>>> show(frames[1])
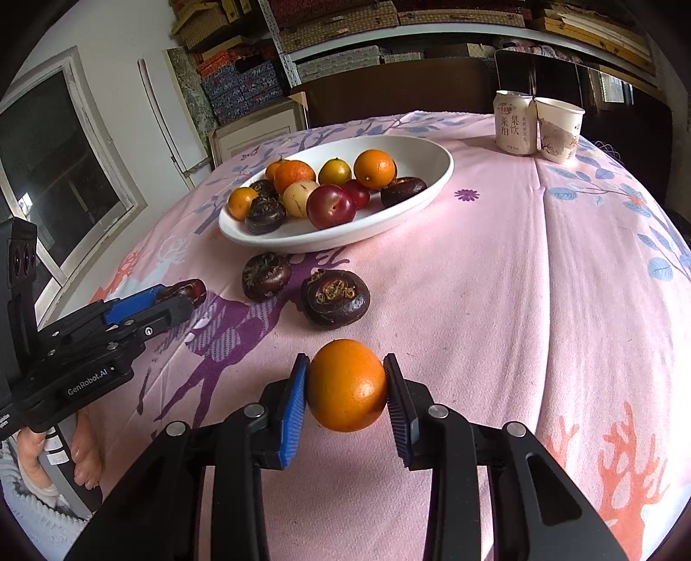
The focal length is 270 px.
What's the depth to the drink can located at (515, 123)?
0.245 metres
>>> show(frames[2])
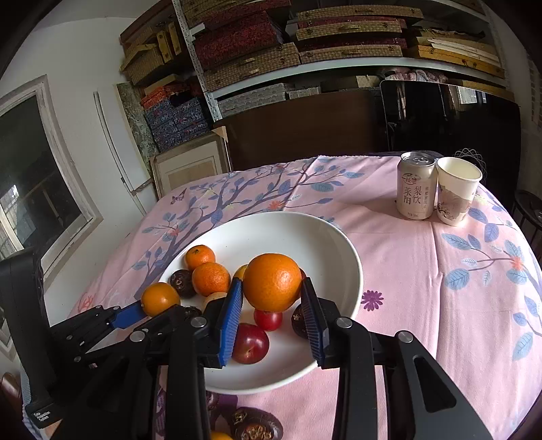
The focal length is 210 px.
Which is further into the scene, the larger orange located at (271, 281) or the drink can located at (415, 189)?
the drink can
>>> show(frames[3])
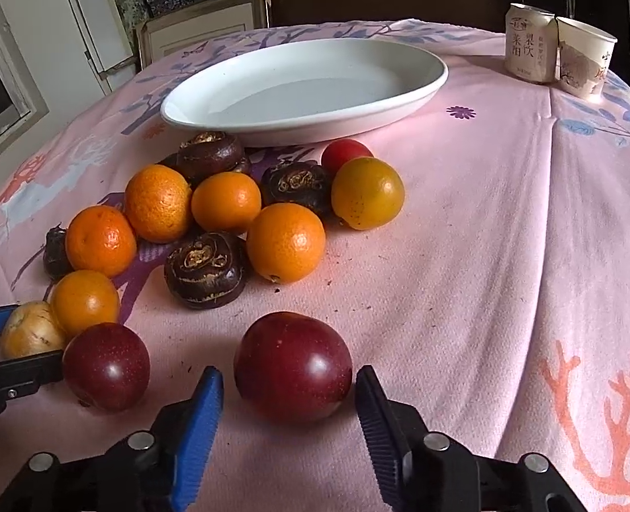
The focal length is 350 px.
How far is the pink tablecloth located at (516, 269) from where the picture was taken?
0.149 metres
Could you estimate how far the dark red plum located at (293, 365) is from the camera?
0.101 metres
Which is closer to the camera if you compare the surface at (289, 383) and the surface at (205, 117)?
the surface at (289, 383)
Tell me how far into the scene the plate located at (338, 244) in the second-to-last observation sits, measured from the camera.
0.240 metres
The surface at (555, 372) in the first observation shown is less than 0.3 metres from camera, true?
yes
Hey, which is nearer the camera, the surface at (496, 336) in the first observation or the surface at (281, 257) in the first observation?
the surface at (496, 336) in the first observation
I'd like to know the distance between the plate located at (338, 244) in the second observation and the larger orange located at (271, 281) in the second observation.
0.151 metres
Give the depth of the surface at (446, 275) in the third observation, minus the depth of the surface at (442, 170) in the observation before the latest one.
-0.046 metres
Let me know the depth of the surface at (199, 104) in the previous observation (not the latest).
1.097 metres
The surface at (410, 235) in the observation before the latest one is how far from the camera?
0.245 metres
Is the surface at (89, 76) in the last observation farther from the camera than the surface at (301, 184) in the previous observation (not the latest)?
yes
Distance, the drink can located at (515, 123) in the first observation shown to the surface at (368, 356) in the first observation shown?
0.357 metres
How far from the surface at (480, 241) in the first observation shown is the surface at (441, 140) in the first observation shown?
0.259 metres
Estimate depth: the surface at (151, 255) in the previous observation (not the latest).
0.383 metres
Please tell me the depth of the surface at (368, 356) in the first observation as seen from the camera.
0.107 metres
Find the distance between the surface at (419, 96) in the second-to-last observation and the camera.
0.619 metres
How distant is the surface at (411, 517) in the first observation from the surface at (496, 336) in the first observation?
0.105 metres
